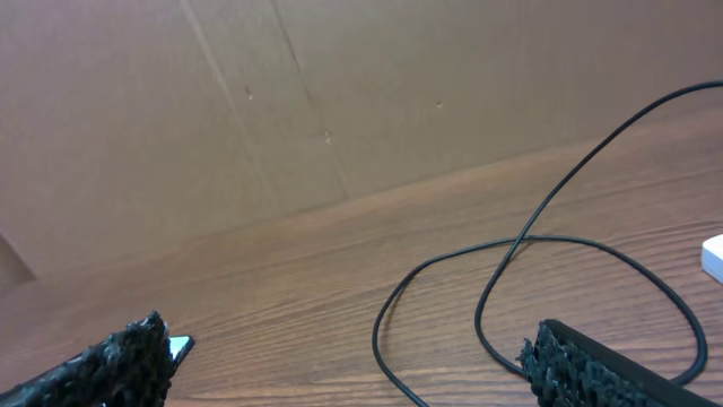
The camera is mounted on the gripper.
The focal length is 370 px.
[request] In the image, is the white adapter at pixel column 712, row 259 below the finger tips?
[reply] No
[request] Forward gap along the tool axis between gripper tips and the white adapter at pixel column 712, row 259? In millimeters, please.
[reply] About 167mm
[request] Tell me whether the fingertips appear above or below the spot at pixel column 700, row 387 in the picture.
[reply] Above
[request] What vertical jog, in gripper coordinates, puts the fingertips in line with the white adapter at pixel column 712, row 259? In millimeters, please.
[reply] Down by 85mm
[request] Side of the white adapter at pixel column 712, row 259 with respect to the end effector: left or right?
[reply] Right
